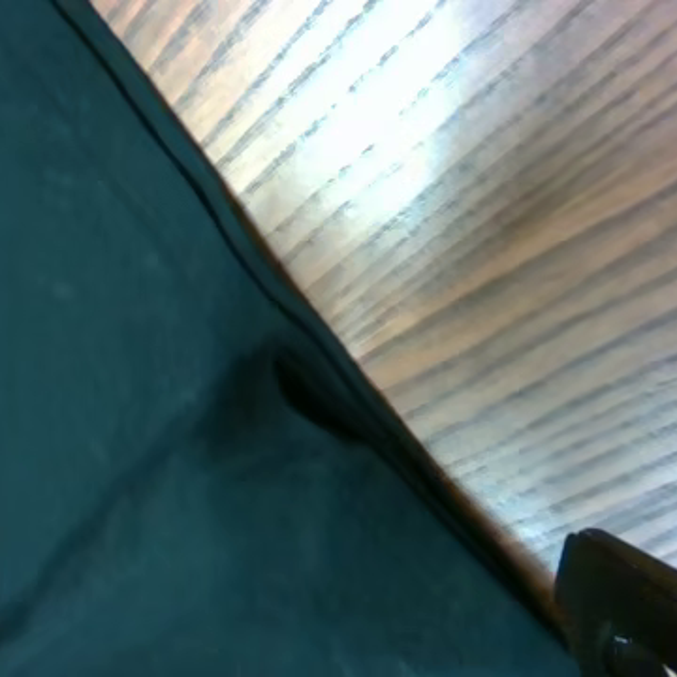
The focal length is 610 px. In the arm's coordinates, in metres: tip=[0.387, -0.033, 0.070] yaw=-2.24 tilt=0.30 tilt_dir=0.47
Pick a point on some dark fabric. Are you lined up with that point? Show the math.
Dark fabric: pixel (4, 348)
Where the gripper would land: (350, 383)
Error right in the image ≈ -0.111 m
Error up in the image ≈ -0.001 m
Image right, in the arm's axes = (cos(yaw), sin(yaw)) = (cos(-2.24), sin(-2.24)) = (-0.620, -0.784)
Image up, in the arm's axes = (-sin(yaw), cos(yaw)) = (0.784, -0.620)
Move = error right × image right + error up × image up = -0.111 × (-0.620, -0.784) + (-0.001) × (0.784, -0.620) = (0.068, 0.088) m
Goal = tip + move = (0.387, -0.033) + (0.068, 0.088) = (0.455, 0.055) m
Length of the move = √(0.068² + 0.088²) = 0.111 m
Lined up (within 0.02 m)? 0.111 ≥ 0.02, so no
